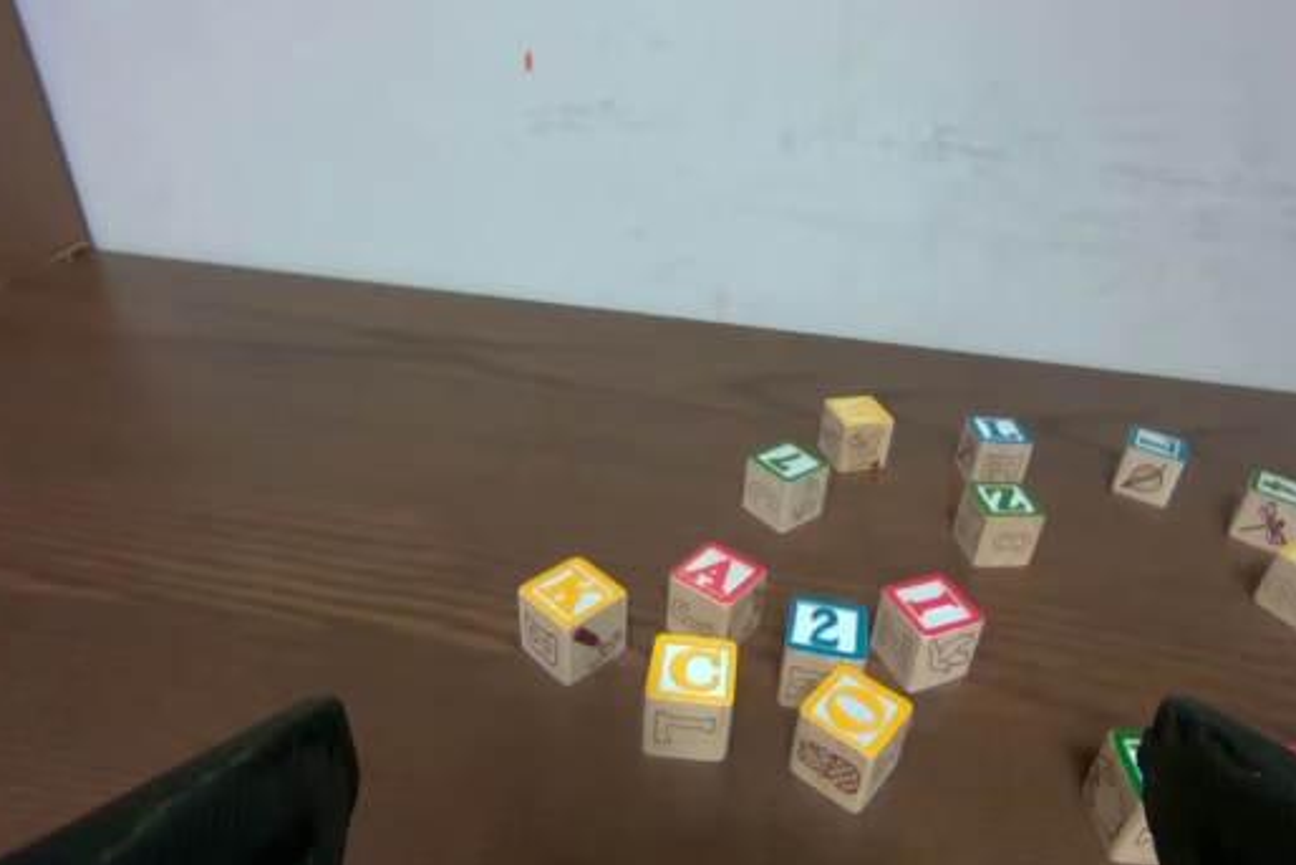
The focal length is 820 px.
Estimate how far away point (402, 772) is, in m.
0.27
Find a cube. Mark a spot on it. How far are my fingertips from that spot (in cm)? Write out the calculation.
Where the fingertips would meet: at (732, 745), depth ≈ 9.5 cm
Cube: at (571, 601), depth ≈ 30.4 cm
Ahead = object depth - fingertip depth = 30.4 - 9.5 = 20.9 cm
Right of the fingertips ≈ -6.2 cm
Down from the fingertips ≈ 2.1 cm
Total distance = sqrt(ahead^2 + right^2 + down^2) = sqrt(20.9^2 + (-6.2)^2 + 2.1^2) = 21.9 cm
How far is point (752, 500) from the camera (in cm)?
41.1
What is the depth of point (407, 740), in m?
0.28
